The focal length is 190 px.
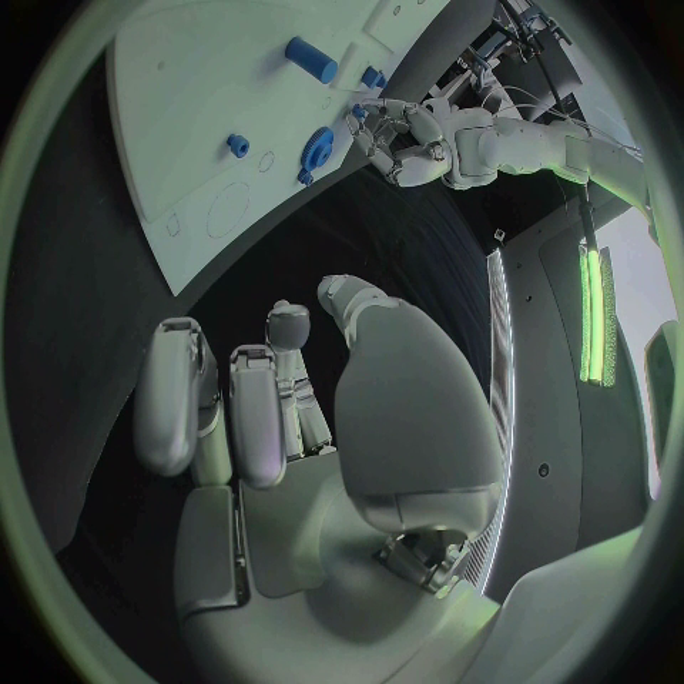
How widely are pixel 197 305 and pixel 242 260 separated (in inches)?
4.21

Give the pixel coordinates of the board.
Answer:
(214, 116)

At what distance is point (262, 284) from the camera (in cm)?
34.9

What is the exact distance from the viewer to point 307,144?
21.1 centimetres

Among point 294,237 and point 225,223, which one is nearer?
point 225,223

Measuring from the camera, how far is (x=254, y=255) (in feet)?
1.092

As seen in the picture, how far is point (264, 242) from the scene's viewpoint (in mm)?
347

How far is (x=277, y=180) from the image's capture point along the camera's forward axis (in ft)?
0.734

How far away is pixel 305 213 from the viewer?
0.416 metres

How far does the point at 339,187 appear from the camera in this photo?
1.620 feet

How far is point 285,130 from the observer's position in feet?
0.515

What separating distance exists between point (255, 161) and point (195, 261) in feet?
0.383

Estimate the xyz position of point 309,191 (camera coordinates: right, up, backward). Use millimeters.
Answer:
(-62, 277, -390)

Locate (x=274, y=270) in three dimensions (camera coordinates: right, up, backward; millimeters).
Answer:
(-126, 116, -365)

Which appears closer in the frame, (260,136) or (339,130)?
(260,136)

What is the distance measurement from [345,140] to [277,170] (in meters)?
0.183

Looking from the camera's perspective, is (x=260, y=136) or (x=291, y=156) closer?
(x=260, y=136)

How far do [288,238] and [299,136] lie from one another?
8.35 inches
